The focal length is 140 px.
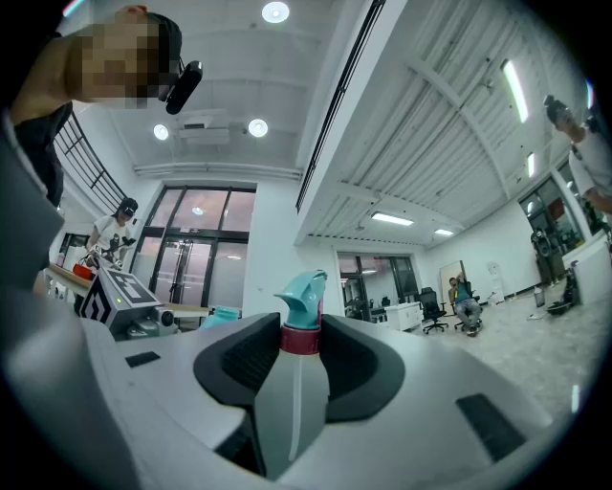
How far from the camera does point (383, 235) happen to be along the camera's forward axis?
4051mm

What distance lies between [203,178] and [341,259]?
15.061 feet

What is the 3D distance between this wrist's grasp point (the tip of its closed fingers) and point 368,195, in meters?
2.822

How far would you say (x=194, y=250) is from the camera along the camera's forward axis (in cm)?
309.4

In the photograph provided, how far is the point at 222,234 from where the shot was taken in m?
3.335

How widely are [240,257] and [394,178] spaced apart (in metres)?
3.670

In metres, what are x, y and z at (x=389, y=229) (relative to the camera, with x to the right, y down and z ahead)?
(2.436, -0.377, 3.709)

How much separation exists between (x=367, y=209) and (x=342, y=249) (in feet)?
4.596

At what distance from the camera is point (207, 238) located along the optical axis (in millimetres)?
3263

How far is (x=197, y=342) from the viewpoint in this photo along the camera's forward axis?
0.159 ft

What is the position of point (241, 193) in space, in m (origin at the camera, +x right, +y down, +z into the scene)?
(-1.805, -1.428, 3.927)

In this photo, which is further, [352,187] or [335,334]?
[352,187]

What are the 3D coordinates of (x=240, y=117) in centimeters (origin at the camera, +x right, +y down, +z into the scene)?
(-145.2, -290.7, 256.8)

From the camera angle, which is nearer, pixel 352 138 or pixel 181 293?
pixel 352 138

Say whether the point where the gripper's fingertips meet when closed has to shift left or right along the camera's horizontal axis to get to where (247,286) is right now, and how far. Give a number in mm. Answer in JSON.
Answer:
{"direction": "left", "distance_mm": 1190}

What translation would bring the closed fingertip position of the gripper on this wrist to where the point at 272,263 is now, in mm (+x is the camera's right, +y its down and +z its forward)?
(-704, 429, 3129)

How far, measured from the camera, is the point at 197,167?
3.239m

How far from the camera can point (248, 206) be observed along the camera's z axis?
12.573 ft

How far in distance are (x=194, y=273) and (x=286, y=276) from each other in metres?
2.211

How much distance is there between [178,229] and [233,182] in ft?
6.553

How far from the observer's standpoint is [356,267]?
4.052 meters

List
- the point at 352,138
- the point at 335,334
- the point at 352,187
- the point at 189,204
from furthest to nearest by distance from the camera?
the point at 189,204, the point at 352,187, the point at 352,138, the point at 335,334

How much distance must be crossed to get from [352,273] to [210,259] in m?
3.706

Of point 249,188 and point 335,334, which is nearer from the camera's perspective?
point 335,334

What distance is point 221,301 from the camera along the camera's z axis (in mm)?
2845

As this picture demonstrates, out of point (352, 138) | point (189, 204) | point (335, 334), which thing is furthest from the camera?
point (189, 204)

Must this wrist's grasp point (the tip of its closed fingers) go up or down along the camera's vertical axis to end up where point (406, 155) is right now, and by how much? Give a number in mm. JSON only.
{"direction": "up", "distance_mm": 1437}
